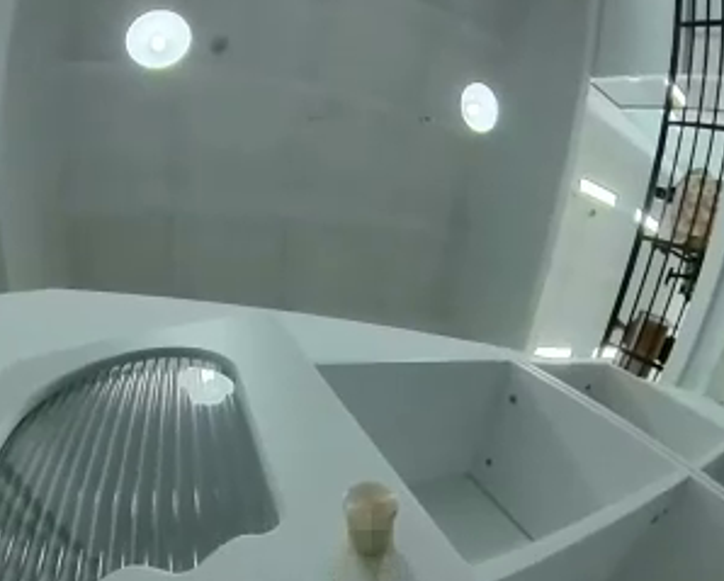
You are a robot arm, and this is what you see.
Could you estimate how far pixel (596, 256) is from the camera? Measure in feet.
Roughly 14.8 feet.
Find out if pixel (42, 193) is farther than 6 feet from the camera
yep
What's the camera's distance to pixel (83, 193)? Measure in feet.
Looks like 10.6 feet.
